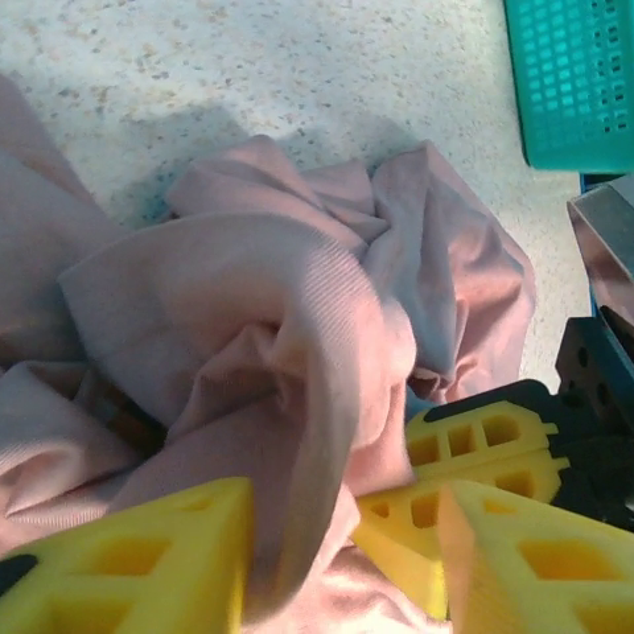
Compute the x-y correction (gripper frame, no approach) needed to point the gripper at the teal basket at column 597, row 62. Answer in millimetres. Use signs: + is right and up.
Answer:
[+199, +69]
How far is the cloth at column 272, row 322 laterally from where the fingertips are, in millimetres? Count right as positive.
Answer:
-15
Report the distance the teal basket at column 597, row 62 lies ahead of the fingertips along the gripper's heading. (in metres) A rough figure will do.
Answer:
0.39
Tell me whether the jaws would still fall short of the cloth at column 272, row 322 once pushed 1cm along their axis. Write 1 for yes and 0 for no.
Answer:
1
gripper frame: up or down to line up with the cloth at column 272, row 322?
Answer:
up
